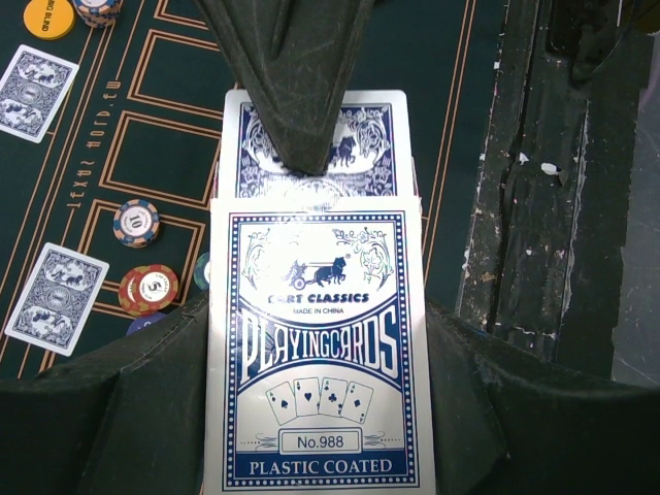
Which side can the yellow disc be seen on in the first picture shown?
left
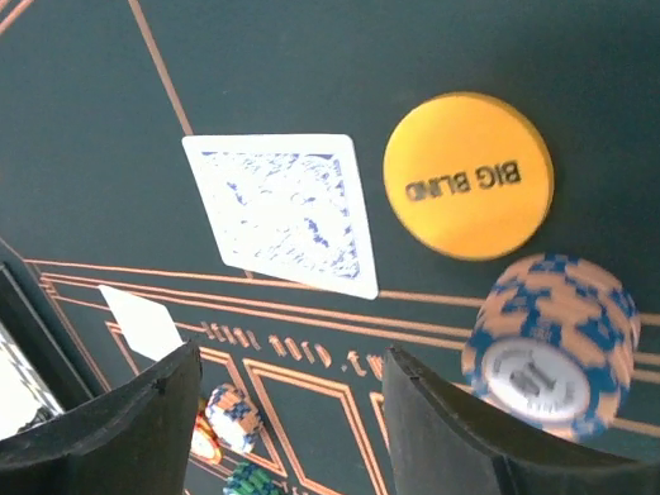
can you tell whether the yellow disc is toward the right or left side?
right
